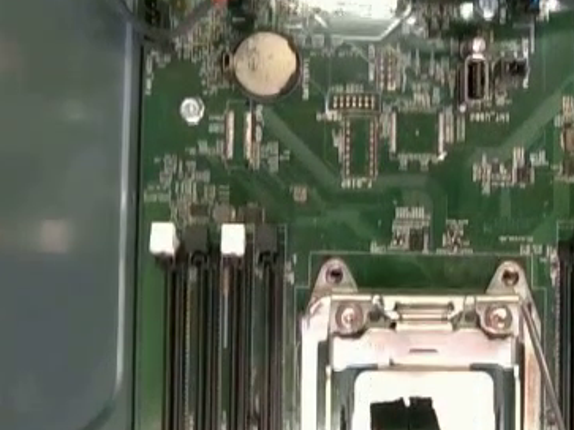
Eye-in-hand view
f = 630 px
distance from camera to the surface at x=46, y=297: 16 cm
distance from camera to the surface at x=263, y=242: 19 cm
distance from camera to the surface at x=302, y=223: 20 cm
distance from camera to the surface at x=125, y=188: 20 cm
distance from camera to the surface at x=277, y=32: 20 cm
distance from camera to the surface at x=245, y=10: 20 cm
